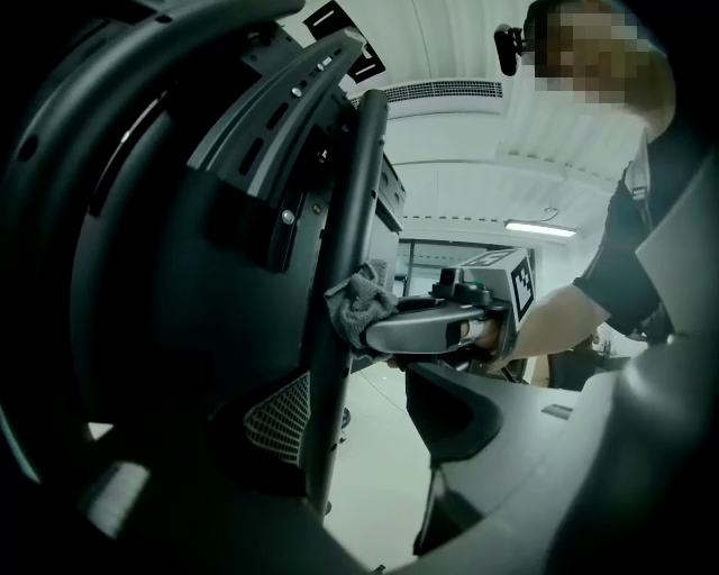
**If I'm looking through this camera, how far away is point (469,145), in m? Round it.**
1.10m

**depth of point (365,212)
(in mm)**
164mm

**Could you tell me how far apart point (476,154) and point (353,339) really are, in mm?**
1969mm

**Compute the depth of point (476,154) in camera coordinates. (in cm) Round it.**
116cm

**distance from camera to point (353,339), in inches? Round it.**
5in

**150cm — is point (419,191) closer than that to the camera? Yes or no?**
no

